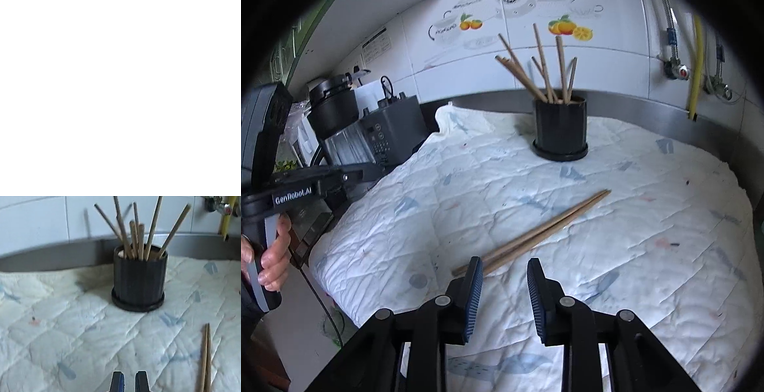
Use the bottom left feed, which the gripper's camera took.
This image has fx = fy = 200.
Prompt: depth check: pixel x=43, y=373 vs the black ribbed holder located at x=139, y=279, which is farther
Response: The black ribbed holder located at x=139, y=279.

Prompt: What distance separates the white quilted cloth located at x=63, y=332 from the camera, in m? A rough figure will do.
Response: 0.35 meters.

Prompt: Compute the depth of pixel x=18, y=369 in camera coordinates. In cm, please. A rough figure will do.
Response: 28 centimeters.

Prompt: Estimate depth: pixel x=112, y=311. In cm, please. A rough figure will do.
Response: 41 centimeters.

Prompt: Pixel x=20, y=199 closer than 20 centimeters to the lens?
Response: No.

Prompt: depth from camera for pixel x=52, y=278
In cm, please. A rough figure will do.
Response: 44 centimeters.

